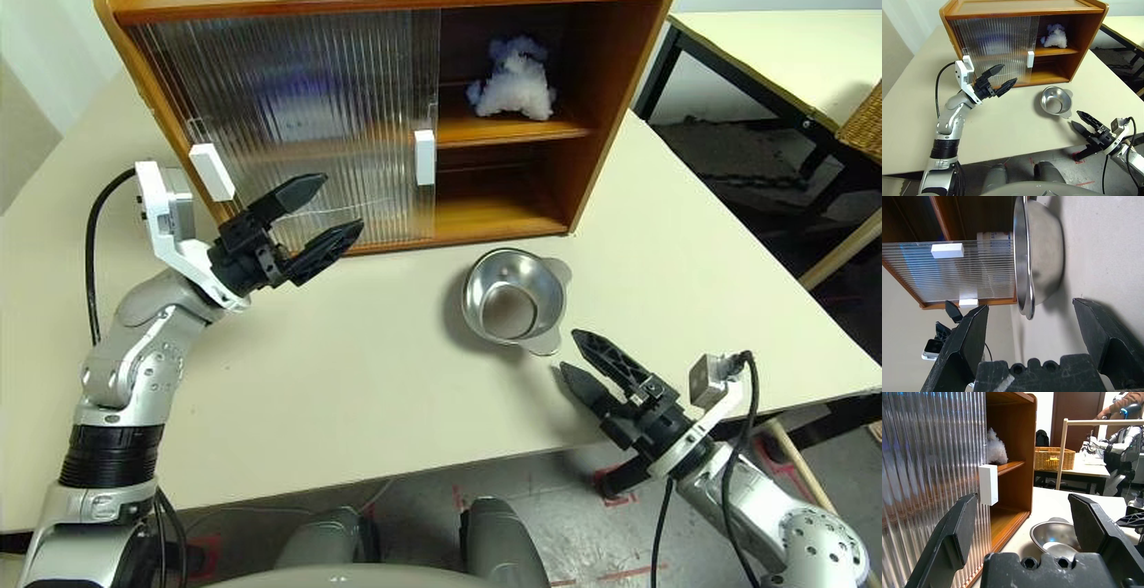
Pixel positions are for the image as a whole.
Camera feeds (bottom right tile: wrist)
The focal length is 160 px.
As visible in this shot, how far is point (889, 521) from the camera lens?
141 millimetres

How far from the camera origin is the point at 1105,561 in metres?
0.074

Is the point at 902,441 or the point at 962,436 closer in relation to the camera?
the point at 902,441

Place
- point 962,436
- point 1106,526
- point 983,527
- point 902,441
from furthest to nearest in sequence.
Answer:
point 983,527
point 962,436
point 902,441
point 1106,526

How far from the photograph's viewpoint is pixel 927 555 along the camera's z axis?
0.063 m

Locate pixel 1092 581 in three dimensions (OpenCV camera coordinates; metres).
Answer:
(0.027, 0.031, 0.055)

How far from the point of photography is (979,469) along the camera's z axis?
0.246 meters

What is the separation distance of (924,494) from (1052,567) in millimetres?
154

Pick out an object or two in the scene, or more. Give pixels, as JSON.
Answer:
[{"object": "wicker basket", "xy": [1054, 458]}]

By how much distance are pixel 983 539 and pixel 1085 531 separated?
0.231 meters

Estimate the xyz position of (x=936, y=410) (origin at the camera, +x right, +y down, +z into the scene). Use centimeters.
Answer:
(-8.0, -8.4, 16.6)

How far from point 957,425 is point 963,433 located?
0.015 m

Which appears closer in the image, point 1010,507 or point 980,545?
point 980,545

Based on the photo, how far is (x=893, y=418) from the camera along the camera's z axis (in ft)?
0.429

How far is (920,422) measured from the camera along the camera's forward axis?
15.2cm

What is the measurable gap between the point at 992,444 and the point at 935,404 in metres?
0.232

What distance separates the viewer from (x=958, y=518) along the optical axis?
0.252ft

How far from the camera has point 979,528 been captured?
27.2 cm
